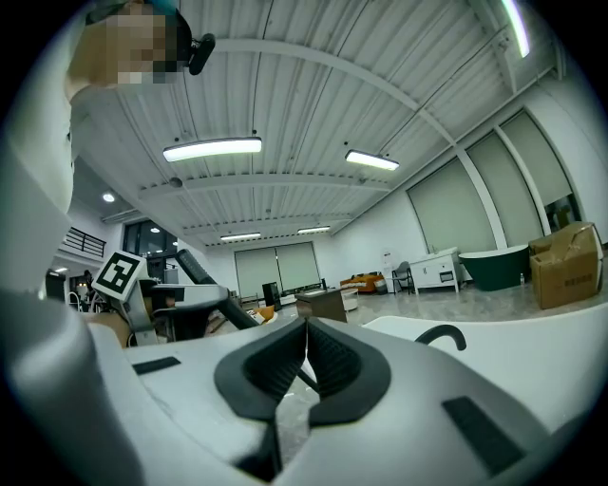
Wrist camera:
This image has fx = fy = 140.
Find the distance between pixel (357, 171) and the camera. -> 2.81 meters
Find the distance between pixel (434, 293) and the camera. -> 2.31 meters
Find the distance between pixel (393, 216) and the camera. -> 3.70 meters
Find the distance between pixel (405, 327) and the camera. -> 0.78 meters
